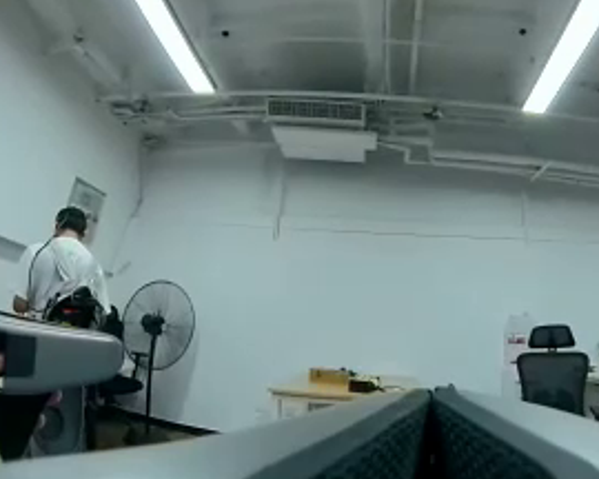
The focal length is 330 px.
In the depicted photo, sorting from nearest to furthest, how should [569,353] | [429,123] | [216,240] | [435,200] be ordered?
[569,353], [429,123], [435,200], [216,240]

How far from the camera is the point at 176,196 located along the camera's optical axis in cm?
408.1

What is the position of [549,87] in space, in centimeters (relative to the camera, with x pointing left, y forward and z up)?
(-166.0, 174.5, 110.1)

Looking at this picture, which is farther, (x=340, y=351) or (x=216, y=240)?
(x=216, y=240)

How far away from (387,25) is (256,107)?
1.569 m

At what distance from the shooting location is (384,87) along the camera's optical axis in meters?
2.846

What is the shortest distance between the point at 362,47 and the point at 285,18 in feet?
2.348

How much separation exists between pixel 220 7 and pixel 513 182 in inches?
133.95

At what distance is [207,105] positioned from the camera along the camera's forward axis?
3.530 meters

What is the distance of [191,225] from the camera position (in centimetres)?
392.7

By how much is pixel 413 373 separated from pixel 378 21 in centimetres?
308.0

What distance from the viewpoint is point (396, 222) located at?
3.372 metres

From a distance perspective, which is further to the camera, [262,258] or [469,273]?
[262,258]

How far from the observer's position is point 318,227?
3.575 m

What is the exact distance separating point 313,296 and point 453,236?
1.550 metres

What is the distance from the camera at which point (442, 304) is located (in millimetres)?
3014

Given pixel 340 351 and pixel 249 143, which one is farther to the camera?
pixel 249 143

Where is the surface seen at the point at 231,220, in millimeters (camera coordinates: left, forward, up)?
(737, 3831, 201)

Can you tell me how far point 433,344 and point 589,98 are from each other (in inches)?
131.33

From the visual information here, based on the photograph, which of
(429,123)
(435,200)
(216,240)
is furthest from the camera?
(216,240)

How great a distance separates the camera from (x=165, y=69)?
331.3 cm

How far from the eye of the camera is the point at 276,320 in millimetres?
3412

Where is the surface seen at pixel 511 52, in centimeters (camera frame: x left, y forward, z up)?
(-184.7, 241.5, 180.8)
